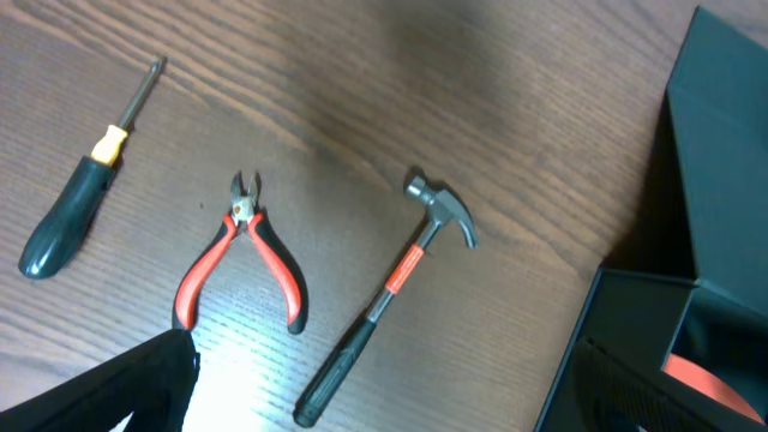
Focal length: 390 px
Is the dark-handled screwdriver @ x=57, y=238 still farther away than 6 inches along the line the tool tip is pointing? Nope
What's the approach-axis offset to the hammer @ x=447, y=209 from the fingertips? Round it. 18 centimeters
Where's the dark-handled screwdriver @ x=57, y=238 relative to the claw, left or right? Left
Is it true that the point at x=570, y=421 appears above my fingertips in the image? Nope
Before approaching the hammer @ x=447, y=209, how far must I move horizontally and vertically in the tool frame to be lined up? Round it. Right 4 centimeters and down 4 centimeters
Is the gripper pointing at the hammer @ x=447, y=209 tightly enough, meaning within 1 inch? Nope
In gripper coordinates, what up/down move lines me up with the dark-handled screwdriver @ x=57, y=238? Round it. Down 4 centimeters
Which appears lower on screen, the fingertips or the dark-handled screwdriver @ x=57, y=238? The fingertips
